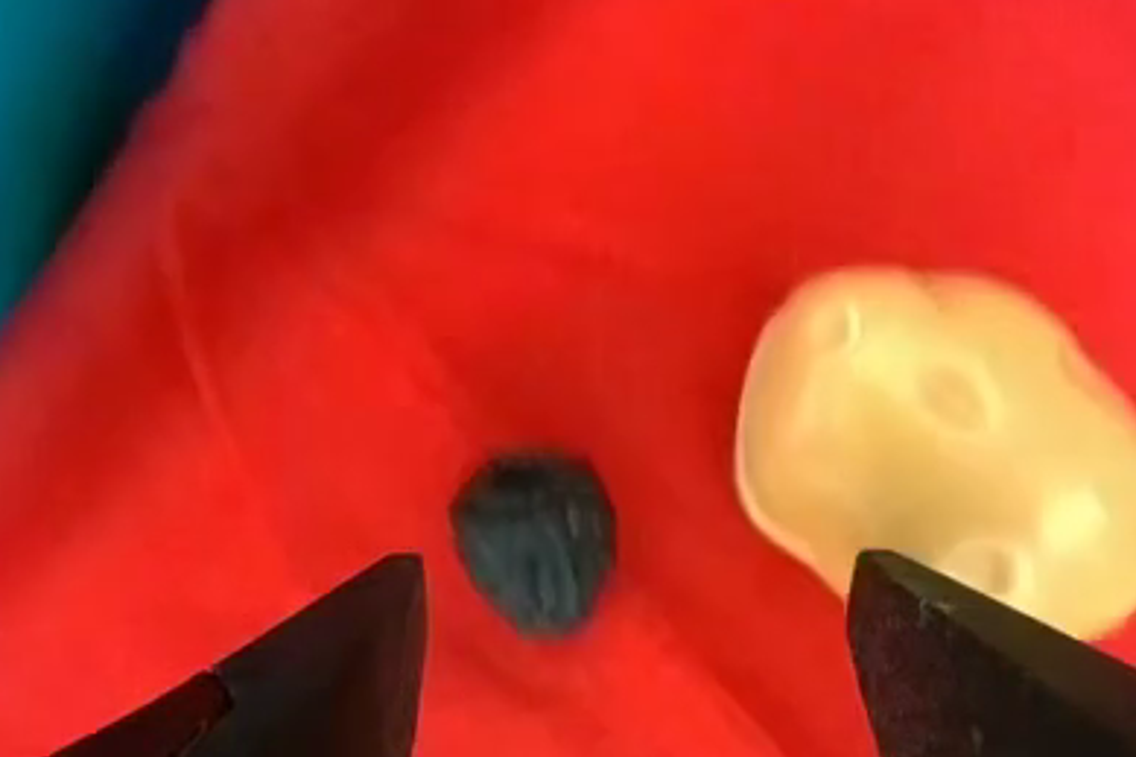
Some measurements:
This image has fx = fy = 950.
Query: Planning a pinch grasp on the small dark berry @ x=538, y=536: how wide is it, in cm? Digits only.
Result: 2.3
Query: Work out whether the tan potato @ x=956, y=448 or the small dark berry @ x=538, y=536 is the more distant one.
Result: small dark berry
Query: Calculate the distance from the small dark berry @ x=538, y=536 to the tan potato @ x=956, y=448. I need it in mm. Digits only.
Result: 57
